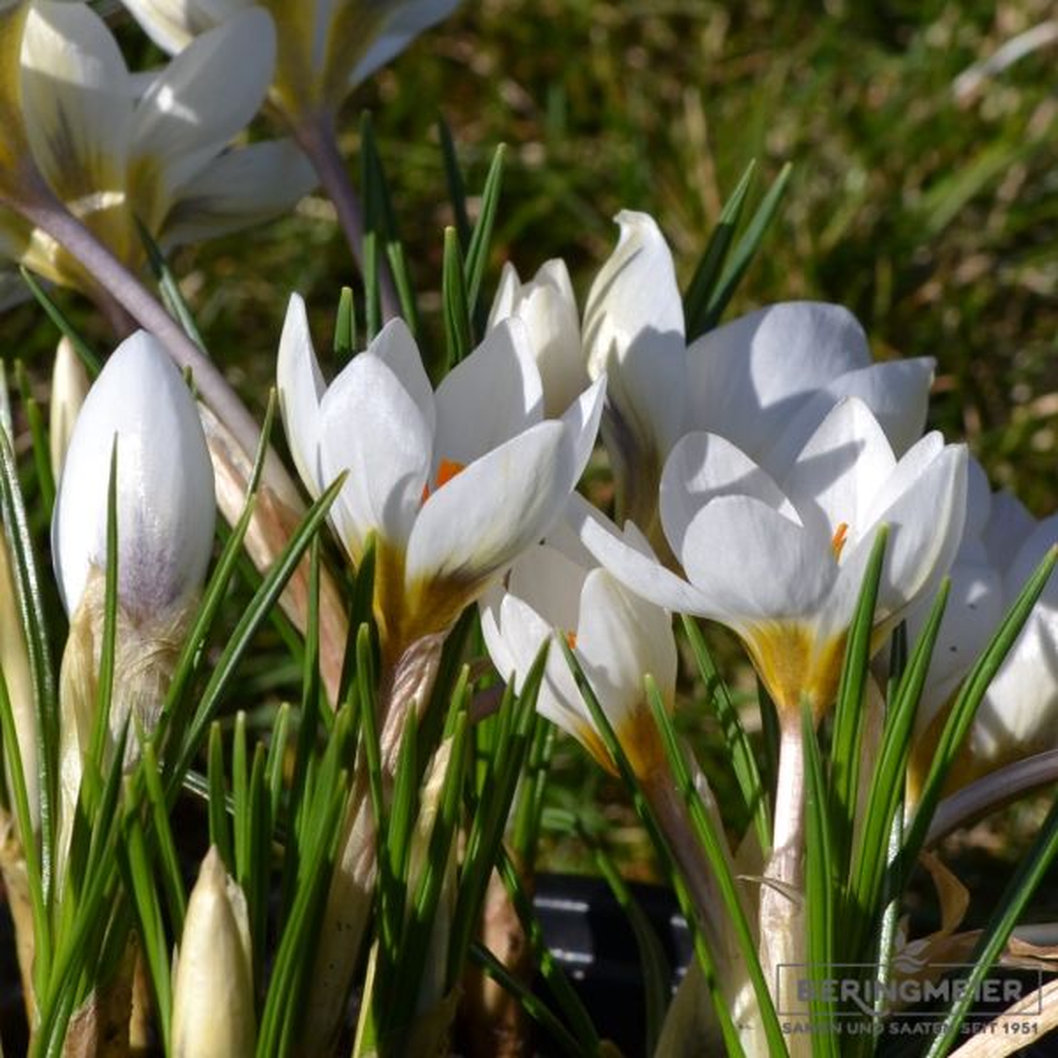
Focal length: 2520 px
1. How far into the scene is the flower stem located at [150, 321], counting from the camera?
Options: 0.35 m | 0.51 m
0.35 m
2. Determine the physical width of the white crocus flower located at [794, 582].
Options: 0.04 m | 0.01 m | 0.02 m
0.04 m
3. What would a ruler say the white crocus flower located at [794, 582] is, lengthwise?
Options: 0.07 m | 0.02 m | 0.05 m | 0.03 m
0.07 m
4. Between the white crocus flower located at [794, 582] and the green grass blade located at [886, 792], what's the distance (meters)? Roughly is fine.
0.03 m.
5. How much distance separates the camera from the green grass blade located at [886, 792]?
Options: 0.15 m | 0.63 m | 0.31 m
0.31 m
